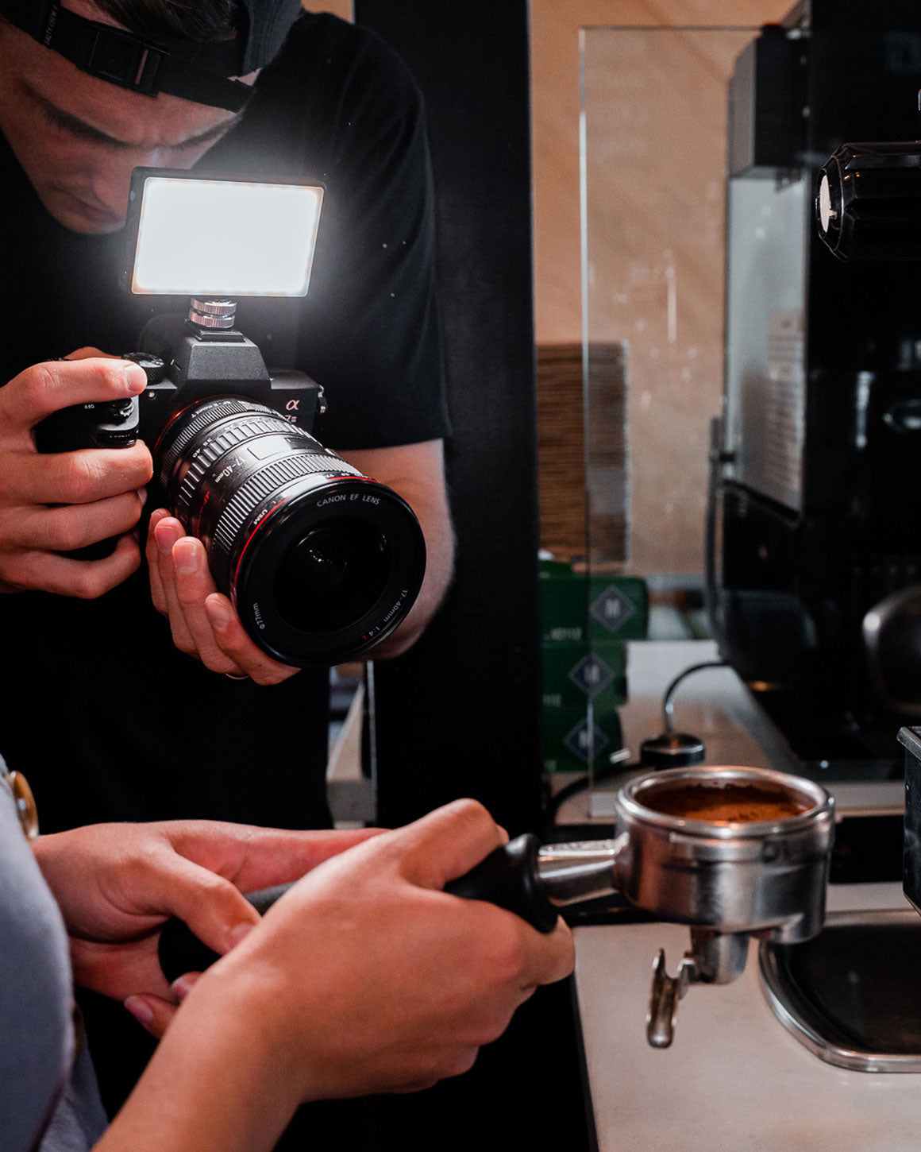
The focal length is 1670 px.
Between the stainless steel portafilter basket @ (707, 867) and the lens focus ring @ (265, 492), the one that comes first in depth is the stainless steel portafilter basket.
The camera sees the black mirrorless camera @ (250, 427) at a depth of 0.725 m.
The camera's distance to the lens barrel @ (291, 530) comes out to 0.680 m.
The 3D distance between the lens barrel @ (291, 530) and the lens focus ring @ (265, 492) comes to 0.019 m.
